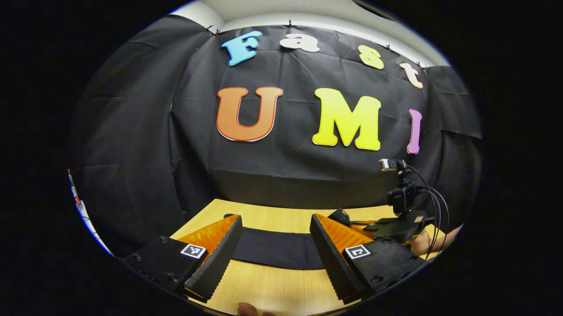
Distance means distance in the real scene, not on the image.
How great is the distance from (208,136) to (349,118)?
25.78 inches

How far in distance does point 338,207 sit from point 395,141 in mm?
503

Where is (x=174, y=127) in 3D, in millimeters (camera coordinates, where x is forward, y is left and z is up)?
(560, 558, 191)

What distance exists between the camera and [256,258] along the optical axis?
0.319 meters

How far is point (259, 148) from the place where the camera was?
0.595 metres

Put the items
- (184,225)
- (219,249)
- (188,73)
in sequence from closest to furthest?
(219,249), (184,225), (188,73)

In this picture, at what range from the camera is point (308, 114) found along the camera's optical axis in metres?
0.565

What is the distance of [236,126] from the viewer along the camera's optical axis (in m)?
0.582

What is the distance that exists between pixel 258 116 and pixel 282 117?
105 millimetres

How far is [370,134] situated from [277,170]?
48.2 cm

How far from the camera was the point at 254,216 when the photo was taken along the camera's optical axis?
577 mm

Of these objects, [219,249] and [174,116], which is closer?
[219,249]

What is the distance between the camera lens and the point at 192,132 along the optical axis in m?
0.579

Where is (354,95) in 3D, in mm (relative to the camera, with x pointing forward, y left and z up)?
(557, -360, 362)

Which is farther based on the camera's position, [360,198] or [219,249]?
[360,198]

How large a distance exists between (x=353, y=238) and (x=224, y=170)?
0.622 m

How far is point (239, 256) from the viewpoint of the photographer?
1.035 ft

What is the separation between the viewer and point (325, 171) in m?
0.606

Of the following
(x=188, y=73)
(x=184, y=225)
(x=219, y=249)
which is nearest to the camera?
(x=219, y=249)

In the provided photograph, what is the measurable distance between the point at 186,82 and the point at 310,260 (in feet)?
3.437

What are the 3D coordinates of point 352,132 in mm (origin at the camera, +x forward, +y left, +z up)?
(570, -319, 141)

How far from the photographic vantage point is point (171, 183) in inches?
23.72

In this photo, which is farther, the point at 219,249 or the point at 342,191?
the point at 342,191
